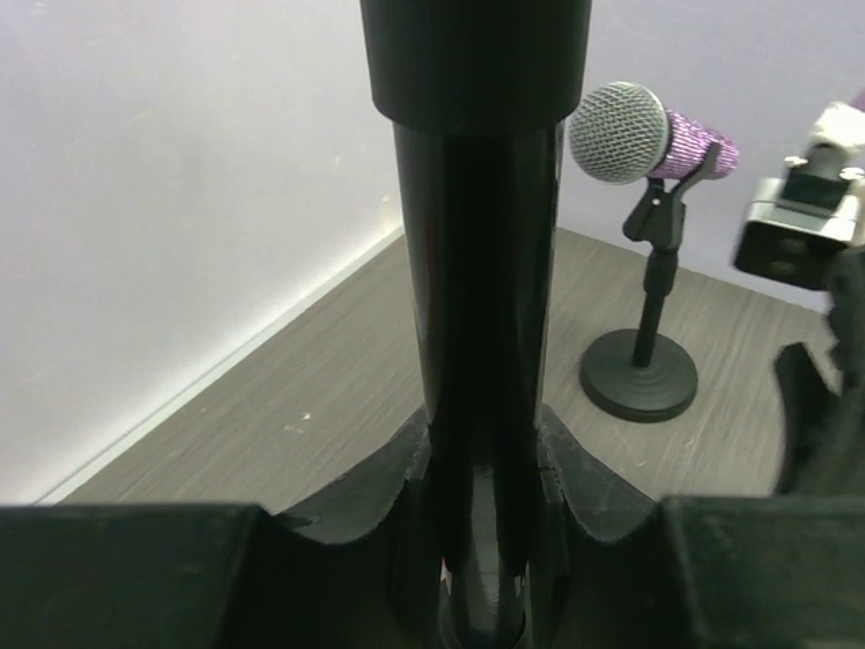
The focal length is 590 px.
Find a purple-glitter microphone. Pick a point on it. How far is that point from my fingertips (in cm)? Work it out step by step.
Where the fingertips would meet: at (484, 398), depth ≈ 14.9 cm
Purple-glitter microphone: at (635, 142), depth ≈ 29.1 cm
Ahead = object depth - fingertip depth = 29.1 - 14.9 = 14.2 cm
Right of the fingertips ≈ 7.3 cm
Down from the fingertips ≈ -11.0 cm
Straight-line distance = √(ahead² + right² + down²) = √(14.2² + 7.3² + (-11.0)²) = 19.4 cm
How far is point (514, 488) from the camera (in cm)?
10.0
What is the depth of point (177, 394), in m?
0.54
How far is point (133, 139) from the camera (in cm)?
43.6
